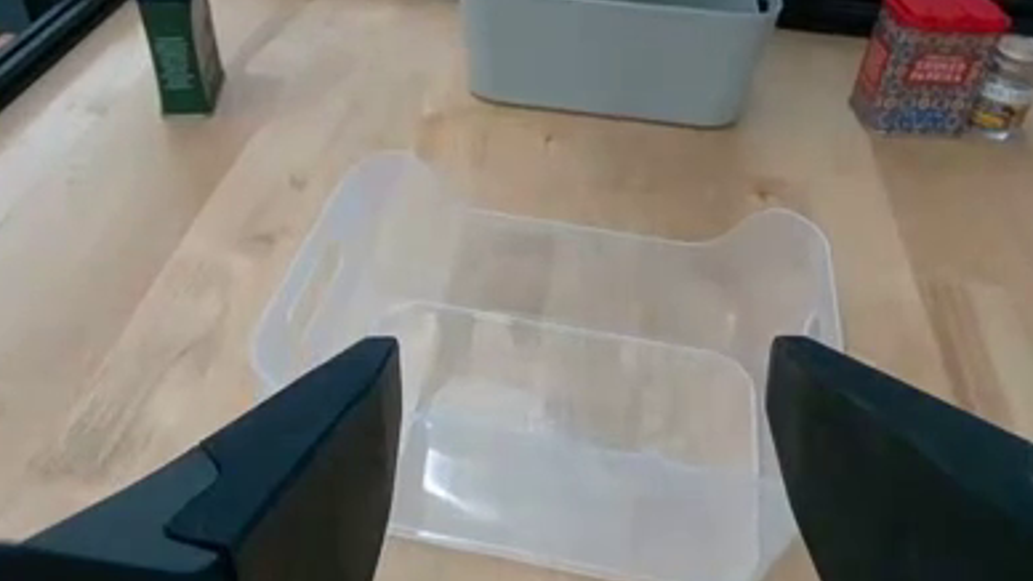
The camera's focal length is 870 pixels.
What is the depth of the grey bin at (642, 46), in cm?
51.2
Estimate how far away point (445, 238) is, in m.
0.454
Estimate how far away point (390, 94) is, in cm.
56.4
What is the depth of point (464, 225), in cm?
46.2
